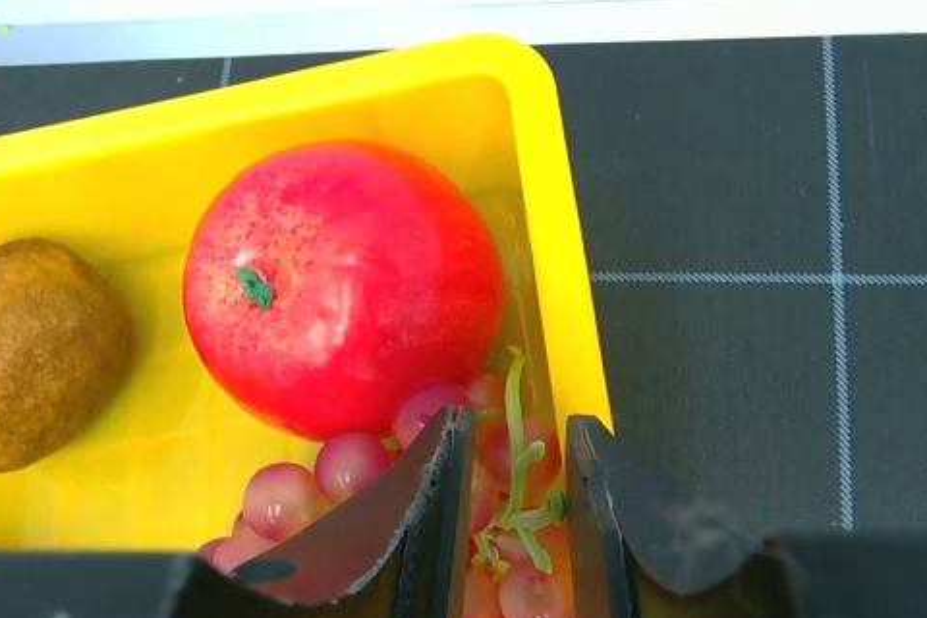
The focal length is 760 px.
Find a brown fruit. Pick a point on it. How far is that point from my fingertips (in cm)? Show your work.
Where the fingertips would meet: pixel (517, 433), depth ≈ 14.9 cm
Brown fruit: pixel (24, 337), depth ≈ 20.6 cm
Forward = object depth − fingertip depth = 20.6 − 14.9 = 5.7 cm
Right of the fingertips ≈ -13.7 cm
Down from the fingertips ≈ -1.9 cm
Straight-line distance = √(forward² + right² + down²) = √(5.7² + (-13.7)² + (-1.9)²) = 15.0 cm
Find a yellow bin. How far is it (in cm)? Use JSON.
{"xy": [118, 186], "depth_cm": 21.2}
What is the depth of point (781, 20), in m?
0.248
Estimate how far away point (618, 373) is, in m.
0.226
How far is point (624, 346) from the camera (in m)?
0.228
